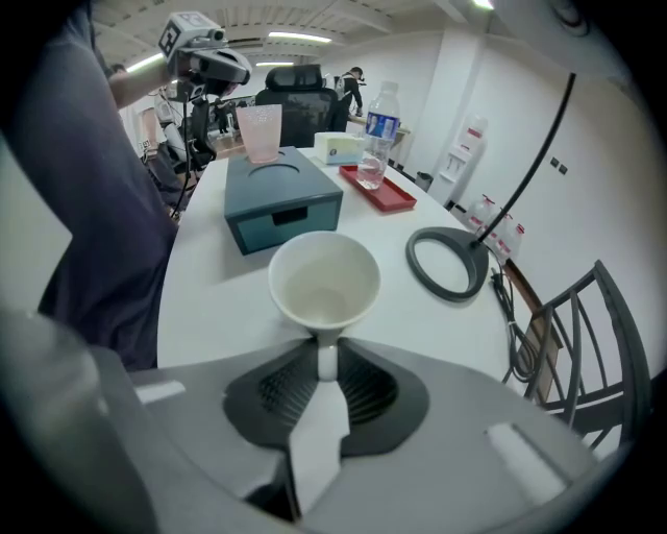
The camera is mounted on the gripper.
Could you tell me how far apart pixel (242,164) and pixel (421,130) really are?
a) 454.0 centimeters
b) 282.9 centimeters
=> b
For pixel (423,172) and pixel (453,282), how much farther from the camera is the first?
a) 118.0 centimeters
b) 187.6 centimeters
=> b
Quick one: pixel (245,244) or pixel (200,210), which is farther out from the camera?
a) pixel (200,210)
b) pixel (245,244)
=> a
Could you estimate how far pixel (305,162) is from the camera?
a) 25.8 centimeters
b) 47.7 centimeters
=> a
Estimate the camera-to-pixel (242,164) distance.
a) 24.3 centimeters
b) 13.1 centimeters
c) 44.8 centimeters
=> a
